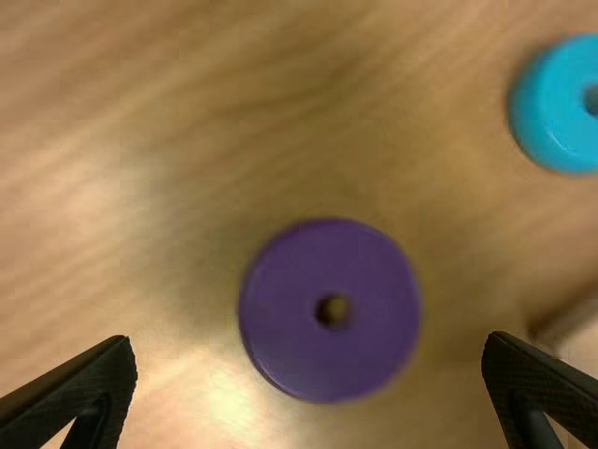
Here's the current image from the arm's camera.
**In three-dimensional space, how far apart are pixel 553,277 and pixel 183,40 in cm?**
Pixel 183,40 lies at a distance from pixel 553,277 of about 20.5 centimetres.

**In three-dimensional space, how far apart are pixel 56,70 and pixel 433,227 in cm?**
Pixel 433,227 lies at a distance from pixel 56,70 of about 17.8 centimetres.

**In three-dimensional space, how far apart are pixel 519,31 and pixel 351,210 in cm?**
Pixel 351,210 lies at a distance from pixel 519,31 of about 12.1 centimetres.

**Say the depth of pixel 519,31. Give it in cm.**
Pixel 519,31 appears at a camera distance of 17.6 centimetres.

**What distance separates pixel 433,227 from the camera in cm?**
In this image, the depth of pixel 433,227 is roughly 17.0 centimetres.

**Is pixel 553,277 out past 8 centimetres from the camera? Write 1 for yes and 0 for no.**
1

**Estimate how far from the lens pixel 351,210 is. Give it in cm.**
The camera sees pixel 351,210 at a depth of 16.6 centimetres.

